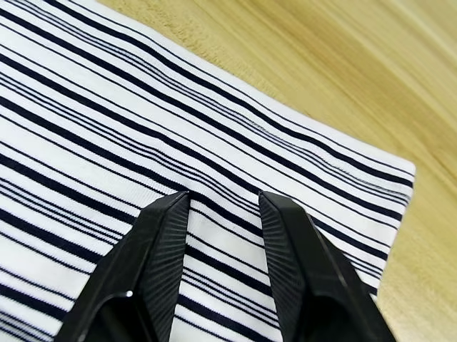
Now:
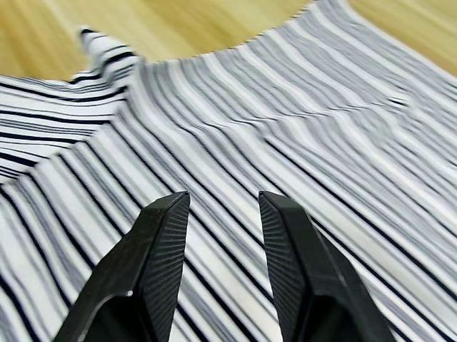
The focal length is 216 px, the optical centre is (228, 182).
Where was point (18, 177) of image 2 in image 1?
out of view
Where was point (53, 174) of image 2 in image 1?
out of view
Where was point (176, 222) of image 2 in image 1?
on the gripper
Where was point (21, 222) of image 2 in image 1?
out of view
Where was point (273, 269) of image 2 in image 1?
on the gripper
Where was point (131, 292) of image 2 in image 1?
on the gripper
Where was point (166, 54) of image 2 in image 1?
out of view
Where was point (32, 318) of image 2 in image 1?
out of view
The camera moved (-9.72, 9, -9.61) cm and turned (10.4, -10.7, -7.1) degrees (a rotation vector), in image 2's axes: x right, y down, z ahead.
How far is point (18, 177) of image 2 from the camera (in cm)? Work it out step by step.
Same point in image 1: out of view, so can't triangulate
Estimated depth ≈ 17.2 cm
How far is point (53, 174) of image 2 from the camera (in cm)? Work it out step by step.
Same point in image 1: out of view, so can't triangulate
Estimated depth ≈ 17.5 cm
